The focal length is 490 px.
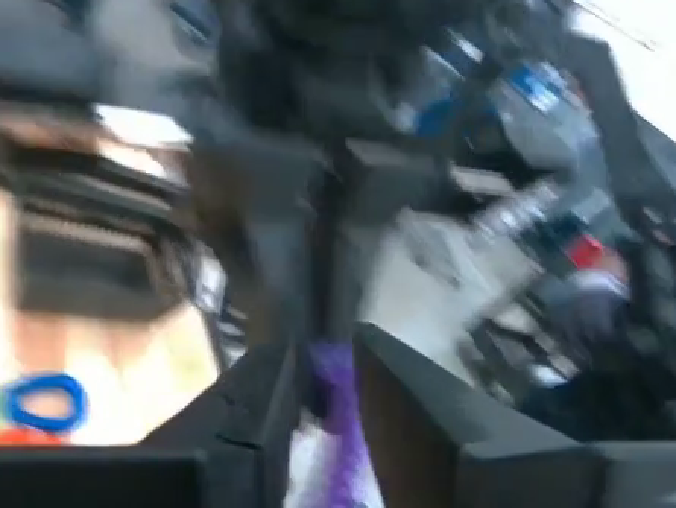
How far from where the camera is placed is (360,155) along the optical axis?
0.144m

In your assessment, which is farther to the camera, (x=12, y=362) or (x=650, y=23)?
(x=650, y=23)

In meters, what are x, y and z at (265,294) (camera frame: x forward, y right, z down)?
(0.135, -0.021, 0.011)

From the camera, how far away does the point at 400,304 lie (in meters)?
2.955

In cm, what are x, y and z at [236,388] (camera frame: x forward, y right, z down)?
(7.2, -1.5, 2.0)

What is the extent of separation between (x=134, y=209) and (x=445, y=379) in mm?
460

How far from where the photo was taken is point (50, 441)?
11.92 inches

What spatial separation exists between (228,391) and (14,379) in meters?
0.331

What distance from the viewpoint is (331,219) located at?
0.479ft

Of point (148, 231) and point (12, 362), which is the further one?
point (148, 231)

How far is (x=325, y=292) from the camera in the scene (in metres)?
0.143

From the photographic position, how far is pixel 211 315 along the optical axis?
505mm

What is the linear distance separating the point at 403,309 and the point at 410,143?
2819 millimetres

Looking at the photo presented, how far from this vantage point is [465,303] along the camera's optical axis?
3.507 meters

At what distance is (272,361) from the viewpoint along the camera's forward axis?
83 millimetres

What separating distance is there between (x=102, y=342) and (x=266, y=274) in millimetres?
318

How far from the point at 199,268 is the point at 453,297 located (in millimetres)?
3194

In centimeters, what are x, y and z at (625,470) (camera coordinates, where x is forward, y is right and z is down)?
(3.8, 2.1, 1.6)

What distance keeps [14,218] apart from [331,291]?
0.394 meters

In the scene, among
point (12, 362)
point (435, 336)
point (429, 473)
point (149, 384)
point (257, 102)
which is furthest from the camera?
point (435, 336)

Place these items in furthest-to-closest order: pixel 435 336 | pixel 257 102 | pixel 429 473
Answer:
pixel 435 336, pixel 257 102, pixel 429 473

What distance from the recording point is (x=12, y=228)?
40.1cm

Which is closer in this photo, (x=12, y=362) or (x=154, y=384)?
(x=12, y=362)
